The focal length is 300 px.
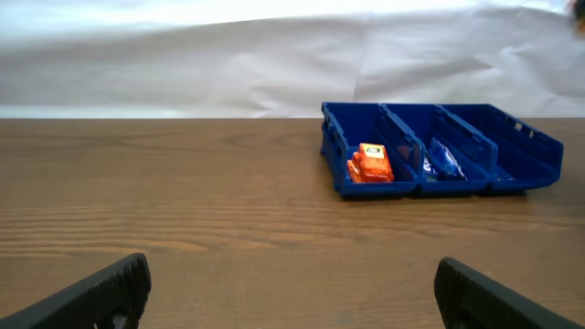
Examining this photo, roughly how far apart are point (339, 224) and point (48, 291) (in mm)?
301

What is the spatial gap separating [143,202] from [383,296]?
0.998 ft

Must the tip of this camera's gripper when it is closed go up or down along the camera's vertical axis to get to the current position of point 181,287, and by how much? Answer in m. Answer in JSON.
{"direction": "down", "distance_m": 0.080}

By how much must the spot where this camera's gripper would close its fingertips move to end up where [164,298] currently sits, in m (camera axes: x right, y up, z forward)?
(-0.112, -0.086, 0.173)

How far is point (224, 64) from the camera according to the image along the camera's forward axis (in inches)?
21.71

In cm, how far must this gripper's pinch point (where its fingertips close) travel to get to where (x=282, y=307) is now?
19.4

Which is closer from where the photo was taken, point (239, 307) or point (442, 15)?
point (239, 307)

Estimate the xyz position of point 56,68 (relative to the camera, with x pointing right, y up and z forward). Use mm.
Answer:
(-422, 177, 539)

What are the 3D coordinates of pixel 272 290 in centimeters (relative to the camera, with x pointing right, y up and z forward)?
(-1.3, -11.9, 28.1)

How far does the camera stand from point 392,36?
54.4cm

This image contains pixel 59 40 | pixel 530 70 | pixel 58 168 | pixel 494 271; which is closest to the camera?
pixel 494 271

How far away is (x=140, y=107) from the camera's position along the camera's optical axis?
587 mm

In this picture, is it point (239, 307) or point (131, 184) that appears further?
point (131, 184)

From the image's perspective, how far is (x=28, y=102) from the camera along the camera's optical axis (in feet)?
1.862

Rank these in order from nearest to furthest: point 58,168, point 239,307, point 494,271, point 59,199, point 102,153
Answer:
point 239,307 < point 494,271 < point 59,199 < point 58,168 < point 102,153

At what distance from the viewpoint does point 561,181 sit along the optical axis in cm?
45.9

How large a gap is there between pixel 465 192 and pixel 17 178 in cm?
62.6

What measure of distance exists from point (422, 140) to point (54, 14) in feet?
2.182

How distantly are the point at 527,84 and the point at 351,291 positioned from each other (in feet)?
2.117

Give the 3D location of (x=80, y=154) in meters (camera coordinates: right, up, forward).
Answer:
(-0.329, 0.017, 0.472)

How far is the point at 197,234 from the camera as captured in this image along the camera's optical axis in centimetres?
33.8

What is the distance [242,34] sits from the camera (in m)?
0.526

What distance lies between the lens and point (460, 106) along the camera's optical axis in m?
0.507

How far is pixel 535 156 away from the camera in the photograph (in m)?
0.414

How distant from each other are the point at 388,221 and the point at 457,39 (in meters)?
0.415

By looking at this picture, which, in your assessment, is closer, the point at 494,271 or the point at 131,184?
the point at 494,271

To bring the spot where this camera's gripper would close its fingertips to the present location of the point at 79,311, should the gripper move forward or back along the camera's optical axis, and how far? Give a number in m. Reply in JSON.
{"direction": "back", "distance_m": 0.026}
